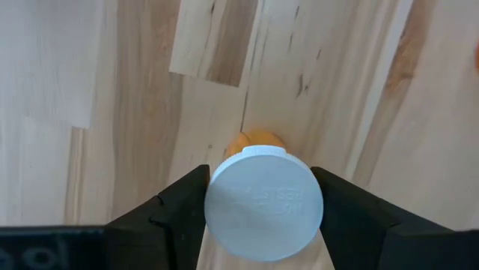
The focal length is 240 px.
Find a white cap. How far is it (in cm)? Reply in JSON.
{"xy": [263, 201], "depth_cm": 8.8}
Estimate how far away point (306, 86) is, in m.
0.150
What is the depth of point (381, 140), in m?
0.156
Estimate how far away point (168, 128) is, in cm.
15.4
